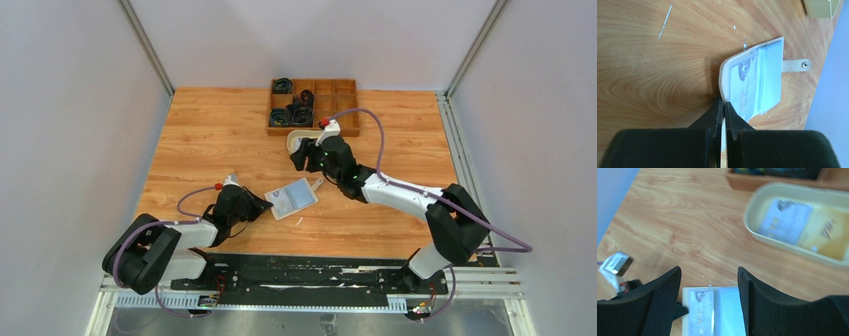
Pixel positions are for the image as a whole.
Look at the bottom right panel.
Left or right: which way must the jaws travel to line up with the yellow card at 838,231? right
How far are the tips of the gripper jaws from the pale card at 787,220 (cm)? approx. 19.9cm
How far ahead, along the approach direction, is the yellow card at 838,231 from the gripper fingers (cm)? approx. 9.5cm
